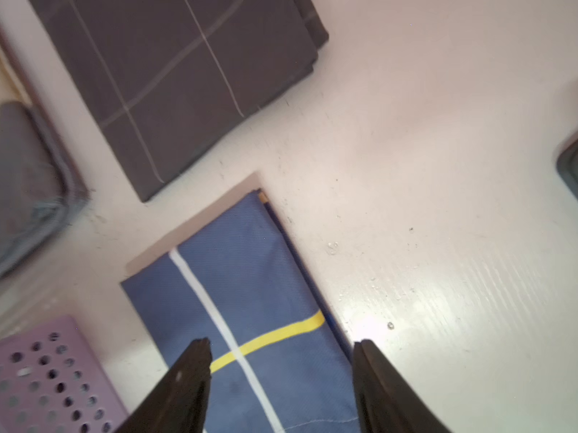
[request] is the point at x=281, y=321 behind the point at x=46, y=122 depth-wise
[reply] nope
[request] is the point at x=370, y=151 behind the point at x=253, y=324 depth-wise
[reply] nope
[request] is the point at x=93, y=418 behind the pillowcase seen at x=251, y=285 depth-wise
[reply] yep
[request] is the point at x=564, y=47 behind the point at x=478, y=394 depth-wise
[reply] nope
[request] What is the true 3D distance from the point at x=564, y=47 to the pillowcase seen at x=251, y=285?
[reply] 26.2 cm
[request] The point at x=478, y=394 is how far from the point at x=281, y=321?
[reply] 15.9 cm
